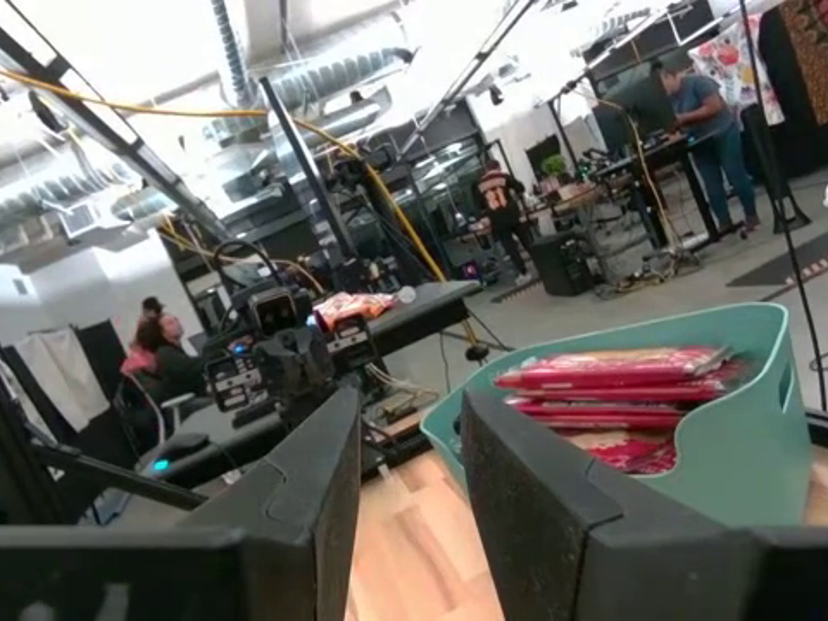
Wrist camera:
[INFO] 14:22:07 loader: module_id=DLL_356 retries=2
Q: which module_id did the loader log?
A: DLL_356
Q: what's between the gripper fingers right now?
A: Nothing, the gripper is open and empty.
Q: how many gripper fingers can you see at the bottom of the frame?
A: Two
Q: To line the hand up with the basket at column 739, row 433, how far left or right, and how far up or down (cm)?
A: right by 21.0, down by 12.4
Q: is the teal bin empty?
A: No, it isn't
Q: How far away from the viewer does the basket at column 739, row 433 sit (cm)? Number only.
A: 32.4
